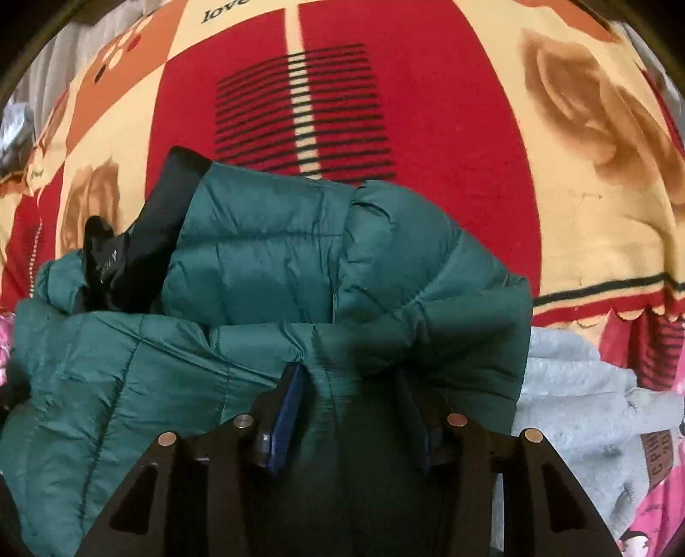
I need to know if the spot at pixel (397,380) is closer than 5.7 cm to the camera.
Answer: No
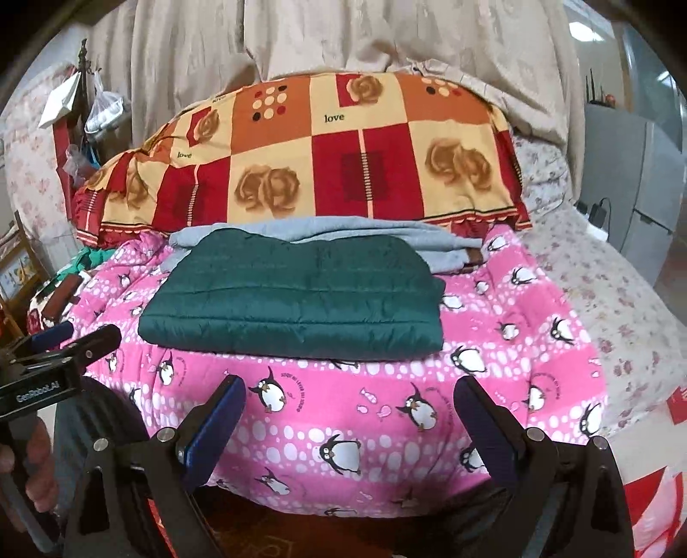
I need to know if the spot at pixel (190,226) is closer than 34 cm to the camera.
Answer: No
